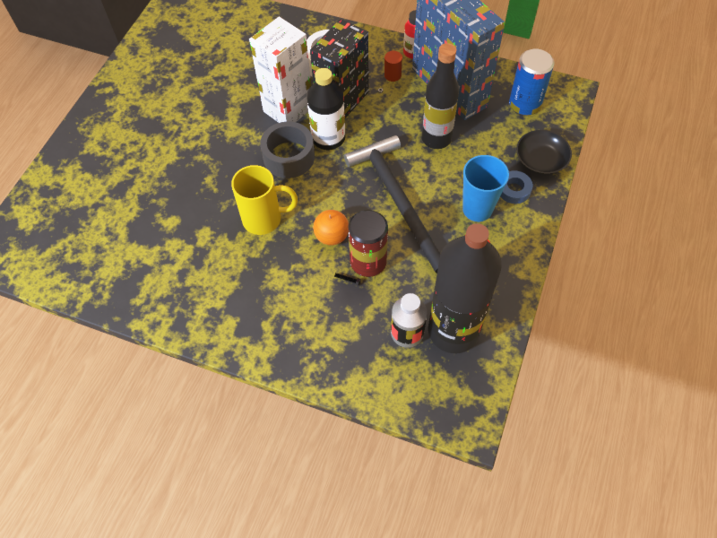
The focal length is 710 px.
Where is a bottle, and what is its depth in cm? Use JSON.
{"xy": [408, 321], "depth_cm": 111.9}
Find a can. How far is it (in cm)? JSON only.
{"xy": [367, 243], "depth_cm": 115.7}
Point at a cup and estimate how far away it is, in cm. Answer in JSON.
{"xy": [483, 178], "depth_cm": 129.3}
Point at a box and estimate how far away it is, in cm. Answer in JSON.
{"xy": [344, 61], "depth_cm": 130.9}
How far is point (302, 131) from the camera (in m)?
1.364
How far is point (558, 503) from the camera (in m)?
1.890
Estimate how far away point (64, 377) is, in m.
2.087
